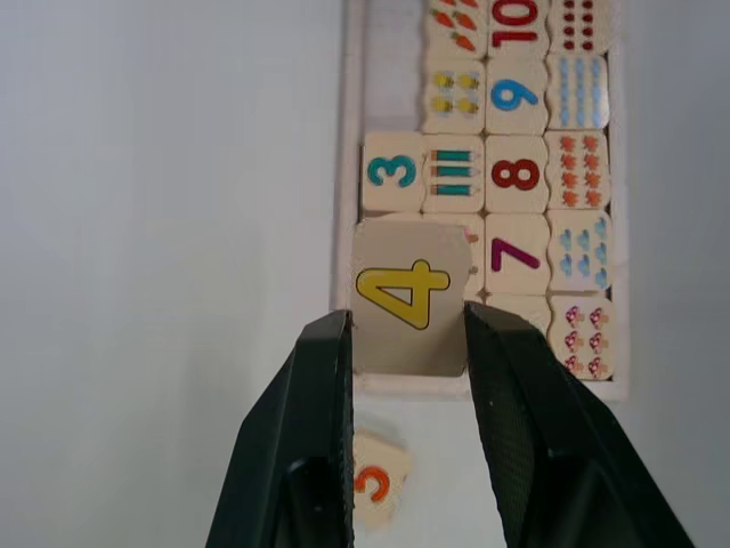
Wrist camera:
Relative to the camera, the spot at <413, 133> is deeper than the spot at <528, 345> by 12.4 cm.
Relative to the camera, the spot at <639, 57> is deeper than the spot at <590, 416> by 14.0 cm.
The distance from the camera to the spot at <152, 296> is 20.3 cm.
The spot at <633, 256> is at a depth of 19.8 cm.
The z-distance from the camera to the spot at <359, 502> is 19.3 cm.
